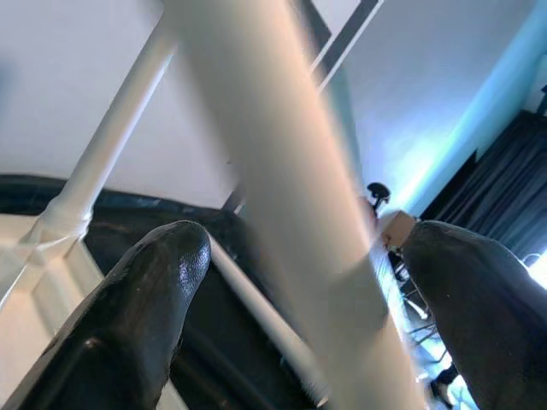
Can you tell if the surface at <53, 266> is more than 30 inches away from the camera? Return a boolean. False
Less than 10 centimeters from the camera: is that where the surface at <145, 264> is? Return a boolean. True
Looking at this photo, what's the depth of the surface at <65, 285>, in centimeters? Roughly 36.6 centimeters.
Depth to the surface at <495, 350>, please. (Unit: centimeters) Roughly 6.6 centimeters.
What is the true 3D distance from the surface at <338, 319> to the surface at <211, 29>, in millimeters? Roughly 76 millimeters.
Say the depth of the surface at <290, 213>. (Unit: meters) Roughly 0.083 meters.
